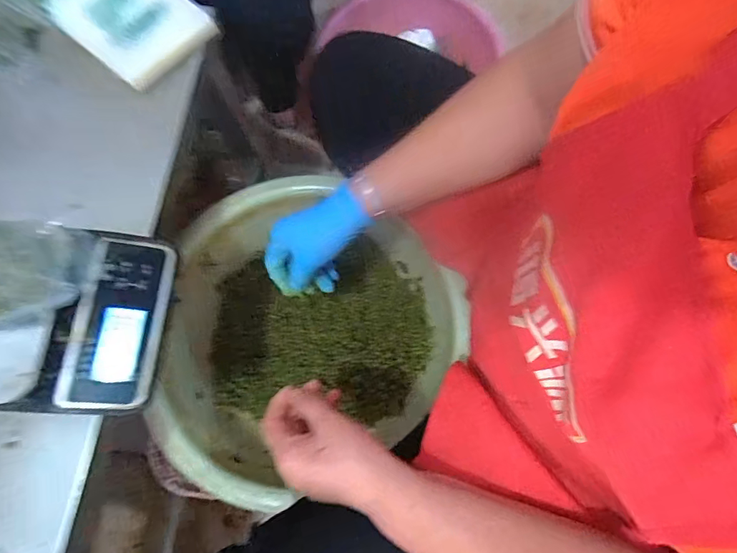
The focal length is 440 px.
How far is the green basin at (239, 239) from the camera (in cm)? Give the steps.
Edges: (274, 179), (274, 515)
Actual size ≈ 42.6 cm
Apparent size = 515 − 179 = 336 px
Distance = focal length × actual size ÷ apparent size = 440 × 42.6 ÷ 336 = 55.8 cm
